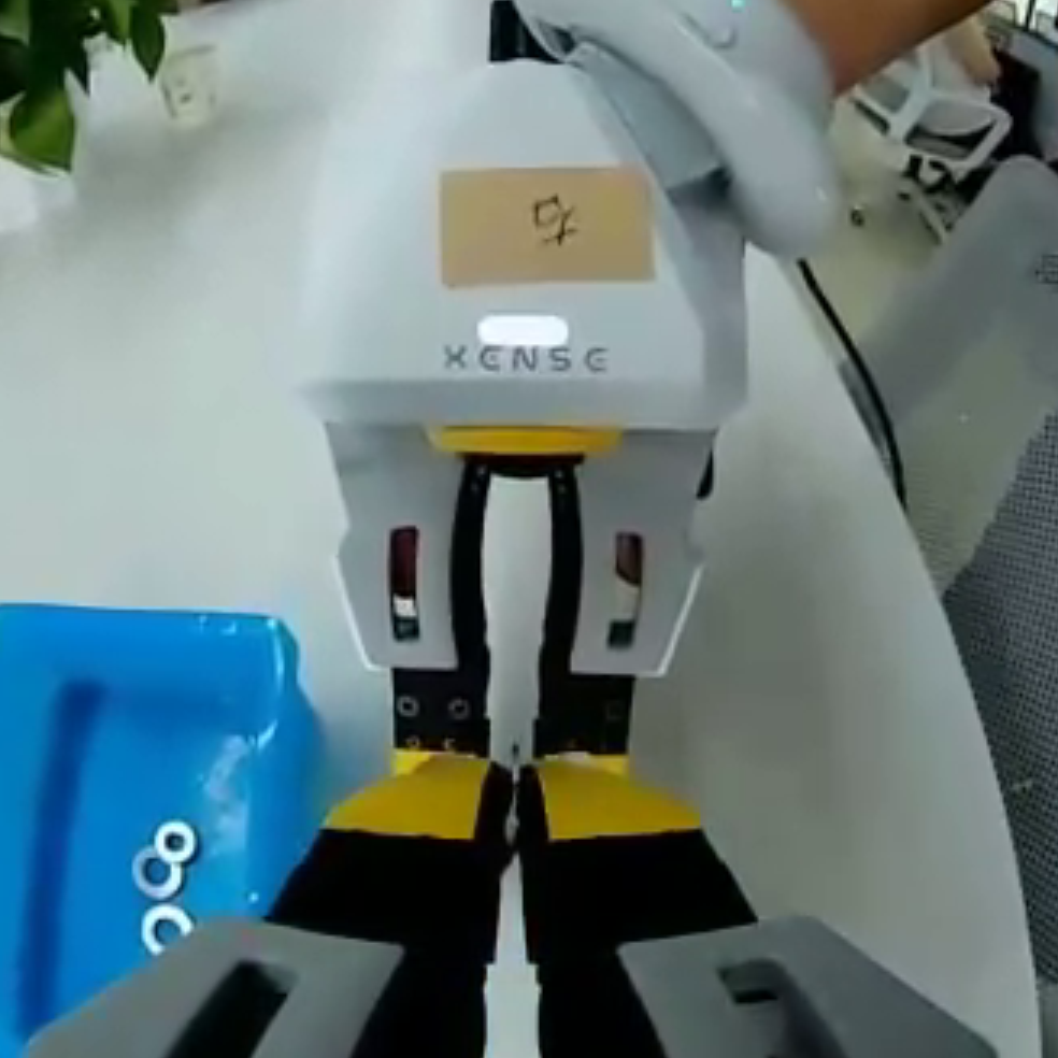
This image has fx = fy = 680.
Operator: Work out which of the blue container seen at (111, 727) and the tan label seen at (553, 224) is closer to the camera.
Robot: The tan label, I think.
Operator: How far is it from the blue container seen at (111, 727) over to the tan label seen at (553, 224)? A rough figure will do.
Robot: approx 24 centimeters
